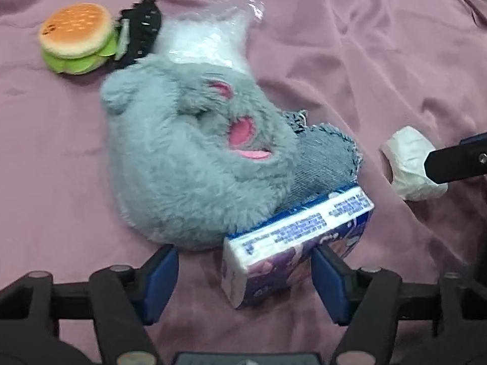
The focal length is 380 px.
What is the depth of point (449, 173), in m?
0.180
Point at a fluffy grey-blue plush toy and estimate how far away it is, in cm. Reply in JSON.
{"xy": [201, 152], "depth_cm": 15.3}
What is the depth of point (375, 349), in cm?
6.1
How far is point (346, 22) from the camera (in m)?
0.309
